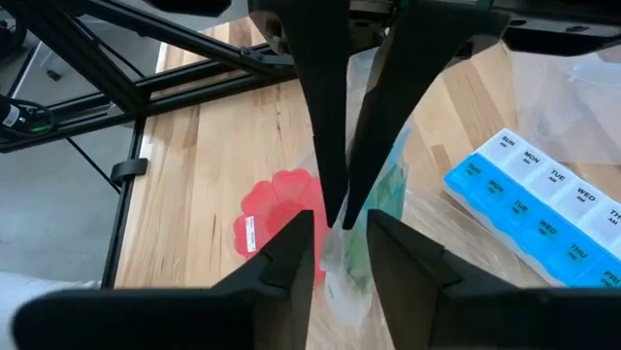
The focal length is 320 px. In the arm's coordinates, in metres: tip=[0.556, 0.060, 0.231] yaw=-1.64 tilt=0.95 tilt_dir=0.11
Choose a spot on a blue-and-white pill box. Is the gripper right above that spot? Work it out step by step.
Blue-and-white pill box: at (553, 218)
Going straight down, the gripper lands at: (343, 238)
Error right in the image: about 0.161 m
Error up in the image: about 0.071 m
Image right, in the arm's axes = (cos(yaw), sin(yaw)) = (cos(-1.64), sin(-1.64)) = (-0.069, -0.998)
Image up, in the arm's axes = (-sin(yaw), cos(yaw)) = (0.998, -0.069)
Move = error right * image right + error up * image up = 0.161 * (-0.069, -0.998) + 0.071 * (0.998, -0.069) = (0.060, -0.166) m
New position = tip + move = (0.556, 0.060) + (0.060, -0.166) = (0.616, -0.106) m
Distance to move = sqrt(0.060^2 + (-0.166)^2) = 0.177 m
Lined up (within 0.02 m)? 0.177 >= 0.02, so no
